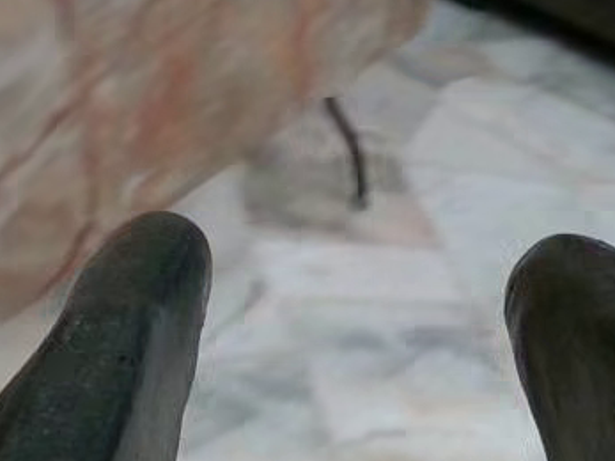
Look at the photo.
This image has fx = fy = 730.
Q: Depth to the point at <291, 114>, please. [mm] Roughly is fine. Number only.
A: 950
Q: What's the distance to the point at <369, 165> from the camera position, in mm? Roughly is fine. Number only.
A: 1297
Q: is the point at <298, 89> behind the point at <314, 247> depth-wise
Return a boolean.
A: False
